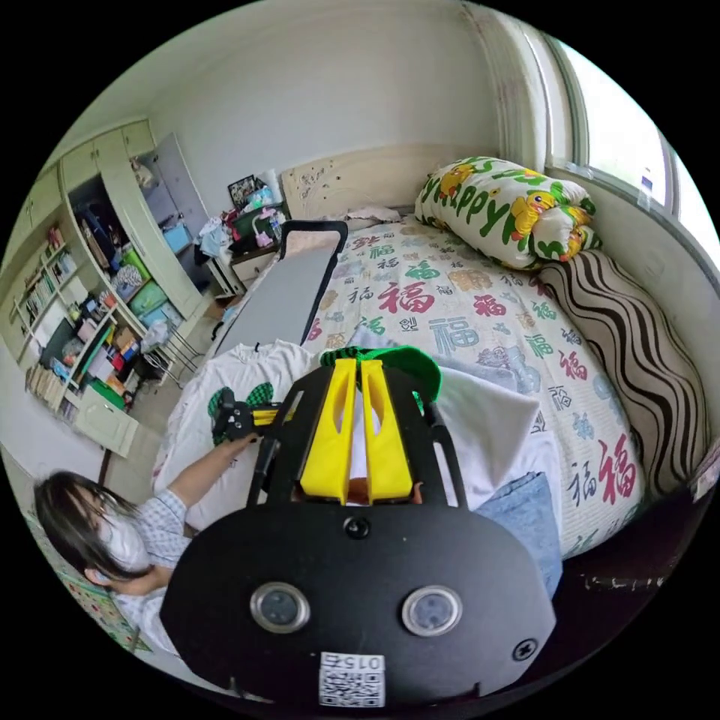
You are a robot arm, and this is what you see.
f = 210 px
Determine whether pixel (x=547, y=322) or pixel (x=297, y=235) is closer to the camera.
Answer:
pixel (x=547, y=322)
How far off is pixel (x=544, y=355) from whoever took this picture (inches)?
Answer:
20.1
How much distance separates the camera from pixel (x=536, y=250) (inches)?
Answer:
24.5
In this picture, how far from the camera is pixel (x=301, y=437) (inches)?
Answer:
2.9
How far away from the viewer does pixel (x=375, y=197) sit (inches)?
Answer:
61.1
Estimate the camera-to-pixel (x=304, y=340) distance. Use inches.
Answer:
30.0
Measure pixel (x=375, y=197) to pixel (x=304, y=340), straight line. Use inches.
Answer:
64.8
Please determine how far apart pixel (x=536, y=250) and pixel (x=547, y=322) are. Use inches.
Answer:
12.7
